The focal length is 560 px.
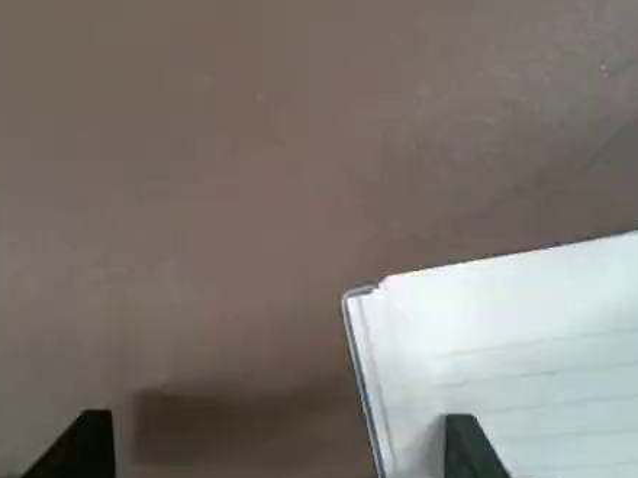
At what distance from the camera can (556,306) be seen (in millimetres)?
141

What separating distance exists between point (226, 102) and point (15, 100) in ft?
0.207

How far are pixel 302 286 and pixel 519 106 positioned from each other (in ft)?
0.245

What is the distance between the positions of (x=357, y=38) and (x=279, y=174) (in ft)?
0.139

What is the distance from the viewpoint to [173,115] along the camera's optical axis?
157mm

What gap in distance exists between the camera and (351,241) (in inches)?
6.01

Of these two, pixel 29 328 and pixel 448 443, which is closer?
pixel 448 443

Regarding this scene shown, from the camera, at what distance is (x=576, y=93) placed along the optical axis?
14.7cm

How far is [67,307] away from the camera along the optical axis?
160 millimetres

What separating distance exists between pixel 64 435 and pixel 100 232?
0.058m

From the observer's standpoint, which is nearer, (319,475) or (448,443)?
(448,443)

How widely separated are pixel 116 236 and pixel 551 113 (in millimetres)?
123

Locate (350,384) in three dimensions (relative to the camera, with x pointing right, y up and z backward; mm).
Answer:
(8, -40, -153)

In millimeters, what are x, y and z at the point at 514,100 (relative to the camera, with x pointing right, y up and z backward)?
(51, 36, -148)

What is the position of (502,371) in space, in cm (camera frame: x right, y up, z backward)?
(4.7, -3.4, -14.3)

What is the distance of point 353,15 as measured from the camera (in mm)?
152

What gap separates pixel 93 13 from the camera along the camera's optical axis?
0.521 feet

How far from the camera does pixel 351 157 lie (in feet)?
0.500

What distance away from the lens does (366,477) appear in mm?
154

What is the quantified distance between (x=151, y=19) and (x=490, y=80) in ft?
0.312

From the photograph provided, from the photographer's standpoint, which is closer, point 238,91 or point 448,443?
point 448,443
